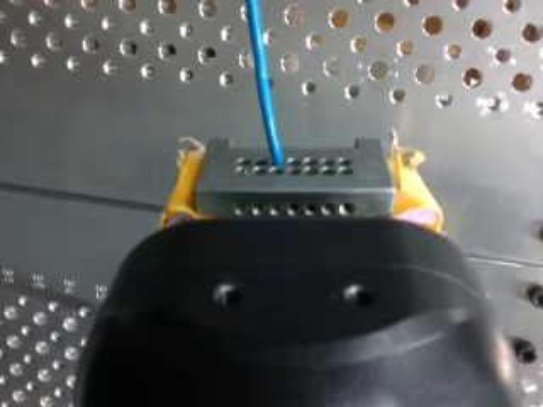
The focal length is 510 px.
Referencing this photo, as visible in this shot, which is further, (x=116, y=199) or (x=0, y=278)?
(x=0, y=278)

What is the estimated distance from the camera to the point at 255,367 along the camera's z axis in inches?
2.60

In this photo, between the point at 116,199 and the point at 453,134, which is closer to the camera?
the point at 453,134

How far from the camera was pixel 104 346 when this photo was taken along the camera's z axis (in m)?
0.075

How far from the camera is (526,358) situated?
0.246 m

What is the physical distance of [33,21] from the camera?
0.840ft

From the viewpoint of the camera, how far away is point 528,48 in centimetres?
21.2

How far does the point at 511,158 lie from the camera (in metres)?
0.225

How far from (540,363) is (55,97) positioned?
10.95 inches

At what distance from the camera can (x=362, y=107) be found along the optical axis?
0.233 meters

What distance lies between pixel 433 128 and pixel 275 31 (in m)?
0.084

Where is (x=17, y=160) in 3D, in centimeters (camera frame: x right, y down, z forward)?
(-13.8, -2.4, 28.1)

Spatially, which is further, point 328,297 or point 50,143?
point 50,143

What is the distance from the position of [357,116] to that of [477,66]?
0.178 feet

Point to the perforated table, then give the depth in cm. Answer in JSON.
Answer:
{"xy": [513, 51], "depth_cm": 21.3}

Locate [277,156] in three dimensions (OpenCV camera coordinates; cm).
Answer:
(0.2, -1.2, 13.0)

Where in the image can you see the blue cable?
[262, 77]

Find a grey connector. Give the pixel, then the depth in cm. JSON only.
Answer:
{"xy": [294, 180], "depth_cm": 12.2}

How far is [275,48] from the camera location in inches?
9.20

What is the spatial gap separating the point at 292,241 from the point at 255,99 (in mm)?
165
